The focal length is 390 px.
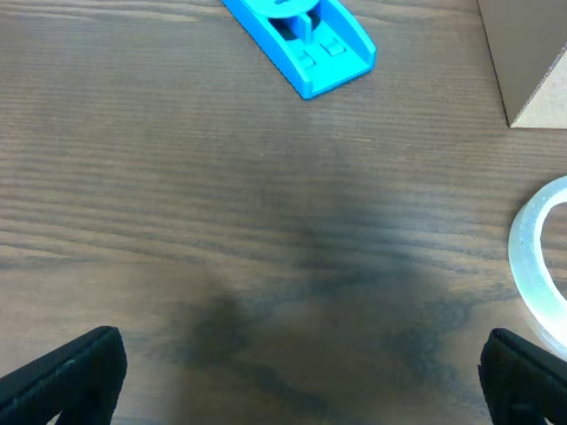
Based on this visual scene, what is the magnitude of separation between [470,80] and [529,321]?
147mm

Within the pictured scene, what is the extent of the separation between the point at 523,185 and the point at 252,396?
0.171 m

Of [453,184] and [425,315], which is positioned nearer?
[425,315]

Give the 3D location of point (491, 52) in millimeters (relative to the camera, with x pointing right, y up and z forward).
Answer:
(134, 103, 239)

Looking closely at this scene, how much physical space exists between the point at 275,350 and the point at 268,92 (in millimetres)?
151

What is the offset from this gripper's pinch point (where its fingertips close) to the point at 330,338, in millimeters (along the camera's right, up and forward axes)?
(18, -22, 73)

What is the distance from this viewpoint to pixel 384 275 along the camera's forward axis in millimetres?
180

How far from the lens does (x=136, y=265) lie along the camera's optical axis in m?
0.190

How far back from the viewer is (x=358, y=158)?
0.211 meters

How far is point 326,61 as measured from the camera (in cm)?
23.4

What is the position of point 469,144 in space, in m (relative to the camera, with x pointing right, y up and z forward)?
(0.105, 0.038, 0.211)

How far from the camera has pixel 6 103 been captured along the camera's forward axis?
24.6 cm

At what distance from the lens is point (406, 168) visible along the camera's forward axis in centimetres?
20.6

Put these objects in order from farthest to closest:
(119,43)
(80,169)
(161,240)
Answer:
1. (119,43)
2. (80,169)
3. (161,240)

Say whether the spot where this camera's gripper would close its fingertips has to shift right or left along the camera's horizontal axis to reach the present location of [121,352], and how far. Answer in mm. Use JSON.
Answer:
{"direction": "left", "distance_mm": 44}

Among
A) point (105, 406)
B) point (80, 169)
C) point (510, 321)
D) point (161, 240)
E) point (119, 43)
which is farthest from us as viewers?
point (119, 43)

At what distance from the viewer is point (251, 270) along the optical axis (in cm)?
18.5

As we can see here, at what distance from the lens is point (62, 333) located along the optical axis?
17.7cm

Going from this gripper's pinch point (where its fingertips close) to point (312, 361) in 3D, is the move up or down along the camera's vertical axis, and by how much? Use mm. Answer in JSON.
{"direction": "down", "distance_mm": 30}

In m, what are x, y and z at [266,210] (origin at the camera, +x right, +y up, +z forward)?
(-0.009, 0.001, 0.199)

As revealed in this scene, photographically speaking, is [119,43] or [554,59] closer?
[554,59]

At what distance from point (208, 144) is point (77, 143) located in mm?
78

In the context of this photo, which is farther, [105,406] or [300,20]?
[300,20]

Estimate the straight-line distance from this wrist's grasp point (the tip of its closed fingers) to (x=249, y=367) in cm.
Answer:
7.9

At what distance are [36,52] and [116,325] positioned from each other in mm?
206

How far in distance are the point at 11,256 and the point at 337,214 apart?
0.165 metres

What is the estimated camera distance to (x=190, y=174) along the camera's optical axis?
21.3cm
